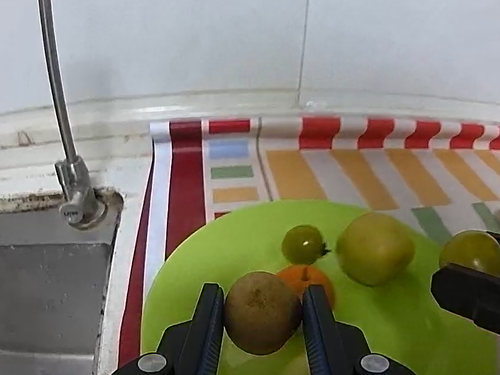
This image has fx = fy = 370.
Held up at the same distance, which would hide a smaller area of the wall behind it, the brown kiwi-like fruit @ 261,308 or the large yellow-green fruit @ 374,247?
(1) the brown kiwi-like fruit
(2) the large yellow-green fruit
(1) the brown kiwi-like fruit
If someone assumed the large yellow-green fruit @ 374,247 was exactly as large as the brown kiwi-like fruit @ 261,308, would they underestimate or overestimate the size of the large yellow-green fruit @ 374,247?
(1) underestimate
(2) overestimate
(1) underestimate
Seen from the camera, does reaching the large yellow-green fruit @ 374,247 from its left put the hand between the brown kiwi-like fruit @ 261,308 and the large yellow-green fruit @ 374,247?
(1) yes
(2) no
(1) yes
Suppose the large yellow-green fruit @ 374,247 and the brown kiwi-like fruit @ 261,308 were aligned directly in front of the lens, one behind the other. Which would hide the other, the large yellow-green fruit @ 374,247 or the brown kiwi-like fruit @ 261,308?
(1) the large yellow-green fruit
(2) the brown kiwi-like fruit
(2) the brown kiwi-like fruit
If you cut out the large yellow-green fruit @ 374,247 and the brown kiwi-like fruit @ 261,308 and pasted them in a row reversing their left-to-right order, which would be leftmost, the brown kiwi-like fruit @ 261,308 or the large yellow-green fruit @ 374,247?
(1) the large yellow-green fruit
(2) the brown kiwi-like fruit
(1) the large yellow-green fruit
